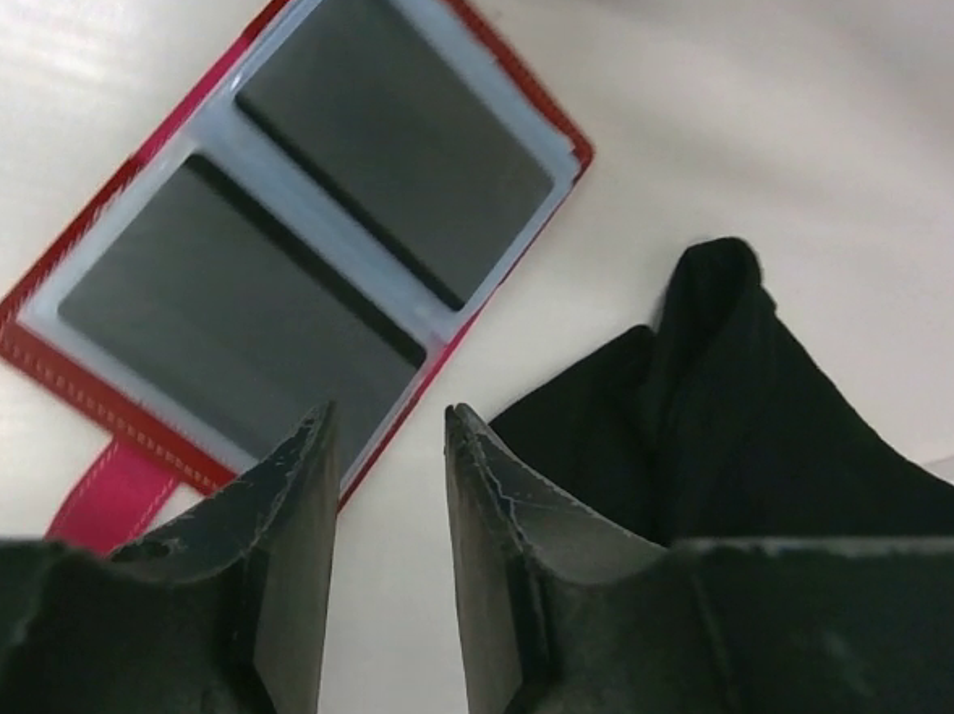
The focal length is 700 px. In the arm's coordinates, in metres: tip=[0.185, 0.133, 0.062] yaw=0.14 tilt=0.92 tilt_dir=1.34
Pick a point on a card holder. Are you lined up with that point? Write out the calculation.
Card holder: at (266, 282)
Where the gripper would land, going straight down: (321, 391)
Gap right in the picture: about -0.014 m
Gap up in the picture: about 0.029 m
Picture right, in the arm's axes = (cos(yaw), sin(yaw)) = (cos(0.14), sin(0.14)) = (0.990, 0.140)
Picture up, in the arm's axes = (-sin(yaw), cos(yaw)) = (-0.140, 0.990)
Move = gap right * picture right + gap up * picture up = -0.014 * (0.990, 0.140) + 0.029 * (-0.140, 0.990) = (-0.018, 0.027) m
Target = tip + move = (0.185, 0.133) + (-0.018, 0.027) = (0.167, 0.160) m
Length of the move = sqrt((-0.018)^2 + 0.027^2) = 0.032 m
Lined up (within 0.02 m)? 0.032 >= 0.02, so no
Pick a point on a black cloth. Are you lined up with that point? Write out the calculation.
Black cloth: at (695, 431)
Where the gripper would land, going straight down: (321, 391)
Gap right in the picture: about 0.126 m
Gap up in the picture: about -0.019 m
Picture right, in the arm's axes = (cos(yaw), sin(yaw)) = (cos(0.14), sin(0.14)) = (0.990, 0.140)
Picture up, in the arm's axes = (-sin(yaw), cos(yaw)) = (-0.140, 0.990)
Move = gap right * picture right + gap up * picture up = 0.126 * (0.990, 0.140) + (-0.019) * (-0.140, 0.990) = (0.127, -0.001) m
Target = tip + move = (0.185, 0.133) + (0.127, -0.001) = (0.312, 0.132) m
Length of the move = sqrt(0.127^2 + (-0.001)^2) = 0.127 m
Lined up (within 0.02 m)? 0.127 >= 0.02, so no
